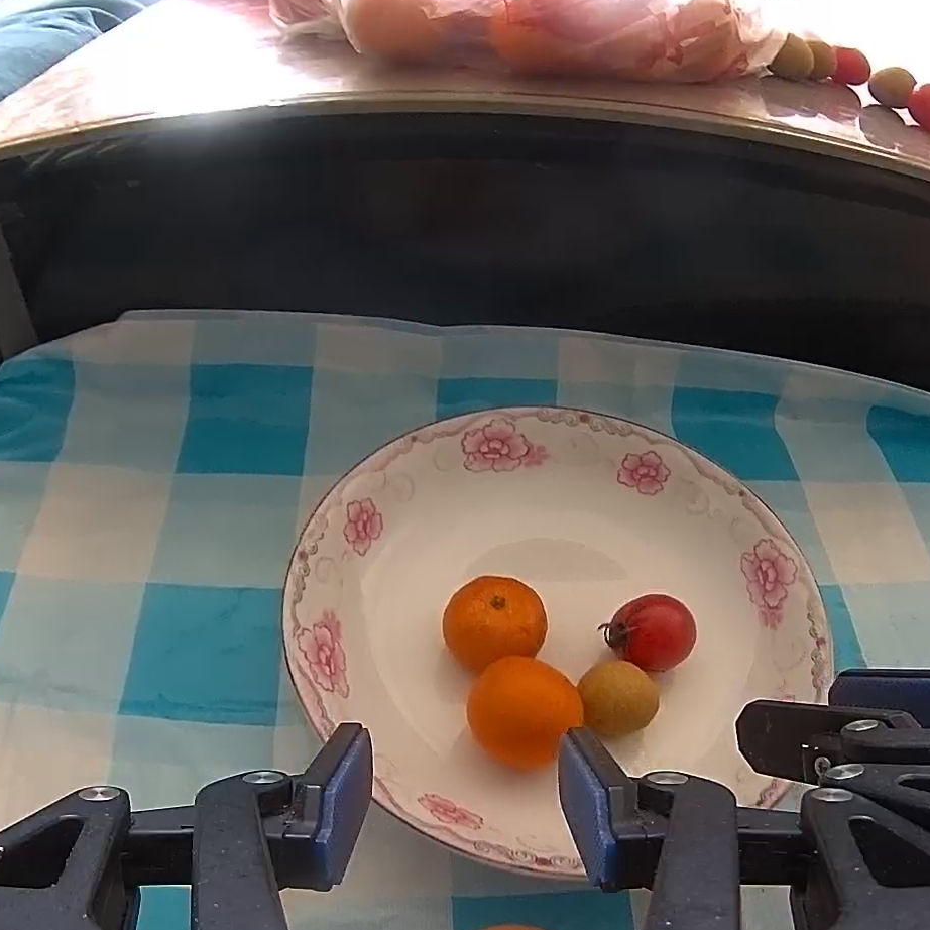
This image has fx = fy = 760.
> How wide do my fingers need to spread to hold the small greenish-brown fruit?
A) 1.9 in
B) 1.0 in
B) 1.0 in
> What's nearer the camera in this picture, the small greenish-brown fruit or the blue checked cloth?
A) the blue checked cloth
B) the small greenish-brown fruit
B) the small greenish-brown fruit
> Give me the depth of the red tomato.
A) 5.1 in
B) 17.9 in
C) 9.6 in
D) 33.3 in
C) 9.6 in
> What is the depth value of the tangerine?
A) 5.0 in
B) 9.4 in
B) 9.4 in
